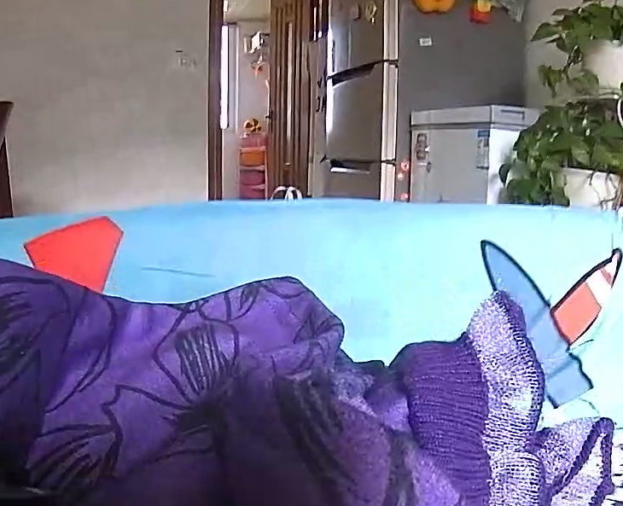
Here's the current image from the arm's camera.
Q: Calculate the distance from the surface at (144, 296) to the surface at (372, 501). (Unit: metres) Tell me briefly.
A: Roughly 0.30 m.
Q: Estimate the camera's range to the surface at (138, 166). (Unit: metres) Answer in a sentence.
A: It's 4.04 m away.
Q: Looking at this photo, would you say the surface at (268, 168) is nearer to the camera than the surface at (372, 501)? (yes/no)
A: no
